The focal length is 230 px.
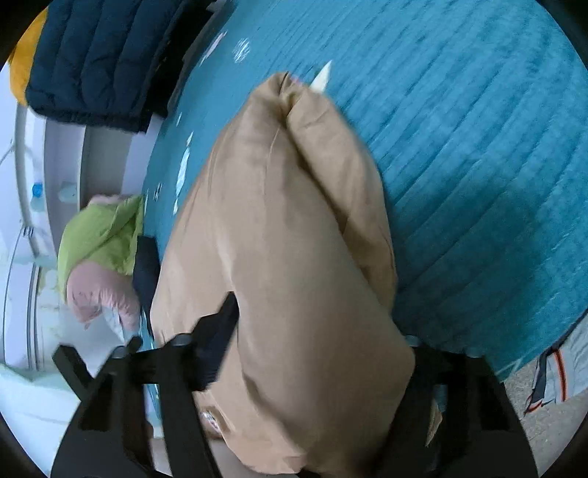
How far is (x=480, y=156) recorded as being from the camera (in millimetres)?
78

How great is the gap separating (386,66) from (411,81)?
25 mm

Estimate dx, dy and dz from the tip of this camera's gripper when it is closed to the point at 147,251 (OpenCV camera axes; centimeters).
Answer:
(-42.9, -0.2, 43.7)

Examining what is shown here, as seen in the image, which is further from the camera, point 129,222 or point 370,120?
point 129,222

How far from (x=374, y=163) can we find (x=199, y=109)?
457 millimetres

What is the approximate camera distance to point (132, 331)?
3.156ft

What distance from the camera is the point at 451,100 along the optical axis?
85 millimetres

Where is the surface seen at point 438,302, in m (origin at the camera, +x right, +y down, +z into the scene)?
(0.073, 0.032, 0.095)

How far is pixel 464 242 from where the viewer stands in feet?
0.284

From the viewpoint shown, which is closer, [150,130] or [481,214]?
[481,214]

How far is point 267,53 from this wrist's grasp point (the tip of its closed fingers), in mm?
303

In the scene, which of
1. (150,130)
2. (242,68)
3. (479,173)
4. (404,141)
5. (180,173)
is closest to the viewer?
(479,173)

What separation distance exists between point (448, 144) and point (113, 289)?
1079mm

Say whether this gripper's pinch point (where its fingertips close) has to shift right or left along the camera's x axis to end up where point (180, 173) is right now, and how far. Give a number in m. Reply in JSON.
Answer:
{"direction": "left", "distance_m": 0.256}

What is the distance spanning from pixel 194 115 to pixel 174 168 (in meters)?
0.154

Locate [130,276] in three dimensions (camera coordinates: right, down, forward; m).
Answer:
(-0.731, 0.165, 0.814)

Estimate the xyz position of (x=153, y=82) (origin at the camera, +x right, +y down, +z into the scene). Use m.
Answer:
(-0.460, -0.510, 0.500)

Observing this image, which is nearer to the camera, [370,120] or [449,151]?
[449,151]

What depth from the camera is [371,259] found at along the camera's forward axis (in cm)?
10.7

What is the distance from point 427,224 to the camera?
102mm

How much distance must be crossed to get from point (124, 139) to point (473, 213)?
1.275 metres

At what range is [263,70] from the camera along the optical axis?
0.228m

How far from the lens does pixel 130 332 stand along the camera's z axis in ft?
3.155

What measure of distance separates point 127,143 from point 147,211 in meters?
0.406

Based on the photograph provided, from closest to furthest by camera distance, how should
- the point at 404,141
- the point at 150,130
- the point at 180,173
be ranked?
the point at 404,141, the point at 180,173, the point at 150,130

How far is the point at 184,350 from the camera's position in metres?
0.069

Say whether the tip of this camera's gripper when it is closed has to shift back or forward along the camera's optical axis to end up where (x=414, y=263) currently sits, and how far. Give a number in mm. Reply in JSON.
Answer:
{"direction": "back", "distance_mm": 23}
